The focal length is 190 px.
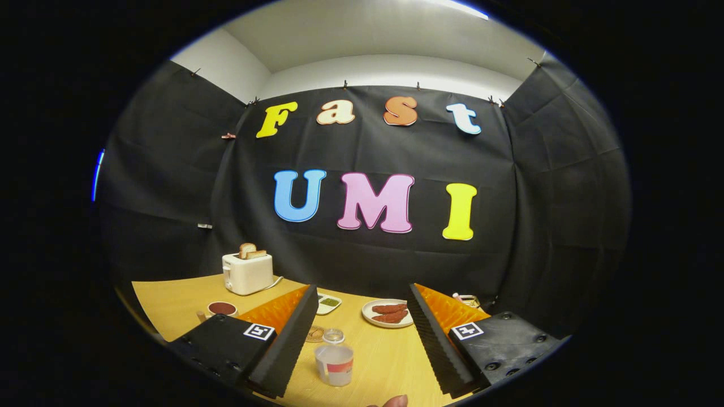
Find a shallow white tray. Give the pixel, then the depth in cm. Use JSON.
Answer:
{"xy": [329, 303], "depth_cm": 53.8}

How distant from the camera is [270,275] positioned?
65.0cm

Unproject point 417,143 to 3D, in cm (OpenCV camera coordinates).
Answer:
(24.6, -37.9, 82.7)

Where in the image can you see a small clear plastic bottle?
(334,359)

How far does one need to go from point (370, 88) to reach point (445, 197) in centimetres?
87.9

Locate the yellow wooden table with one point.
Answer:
(391, 356)

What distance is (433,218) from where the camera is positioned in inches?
30.70

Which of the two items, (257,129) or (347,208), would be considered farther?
(257,129)

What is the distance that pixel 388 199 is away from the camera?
0.818 metres

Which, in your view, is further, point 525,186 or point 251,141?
point 251,141

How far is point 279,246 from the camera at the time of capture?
0.882m

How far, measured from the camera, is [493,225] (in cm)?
73.0

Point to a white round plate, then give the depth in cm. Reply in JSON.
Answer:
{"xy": [370, 313], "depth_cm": 52.7}

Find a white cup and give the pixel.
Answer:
(222, 308)

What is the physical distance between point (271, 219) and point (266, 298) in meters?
0.509

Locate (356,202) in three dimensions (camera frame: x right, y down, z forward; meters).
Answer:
(-0.048, -0.043, 0.838)

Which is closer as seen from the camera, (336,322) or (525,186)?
(336,322)

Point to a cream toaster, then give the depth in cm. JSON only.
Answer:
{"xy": [247, 273], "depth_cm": 52.5}

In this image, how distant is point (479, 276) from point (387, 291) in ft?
1.481

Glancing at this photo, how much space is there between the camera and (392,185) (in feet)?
2.697

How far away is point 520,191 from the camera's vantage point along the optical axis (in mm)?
702

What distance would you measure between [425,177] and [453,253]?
1.361ft

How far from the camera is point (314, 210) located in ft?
2.852
